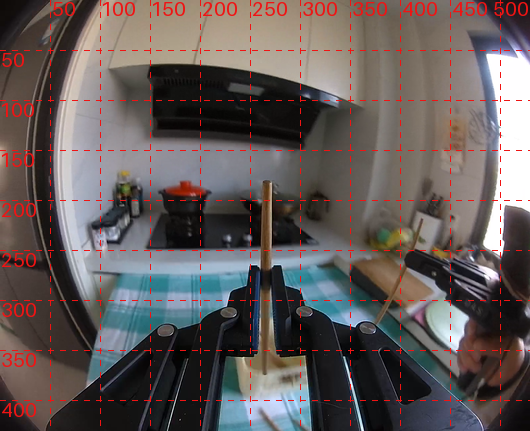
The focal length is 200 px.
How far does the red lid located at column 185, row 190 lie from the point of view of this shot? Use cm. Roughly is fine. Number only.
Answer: 84
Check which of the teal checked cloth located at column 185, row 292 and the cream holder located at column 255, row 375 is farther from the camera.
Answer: teal checked cloth
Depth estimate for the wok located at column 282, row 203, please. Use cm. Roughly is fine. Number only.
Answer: 93
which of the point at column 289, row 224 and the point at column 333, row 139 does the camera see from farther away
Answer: point at column 333, row 139
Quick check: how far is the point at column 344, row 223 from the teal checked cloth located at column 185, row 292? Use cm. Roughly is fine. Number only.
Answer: 92
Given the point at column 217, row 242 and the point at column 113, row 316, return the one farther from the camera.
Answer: point at column 217, row 242
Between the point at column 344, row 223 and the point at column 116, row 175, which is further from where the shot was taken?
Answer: point at column 344, row 223
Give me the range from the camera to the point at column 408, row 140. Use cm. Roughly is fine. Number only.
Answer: 84
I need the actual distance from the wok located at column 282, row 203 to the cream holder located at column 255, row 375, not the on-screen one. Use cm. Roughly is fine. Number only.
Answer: 76
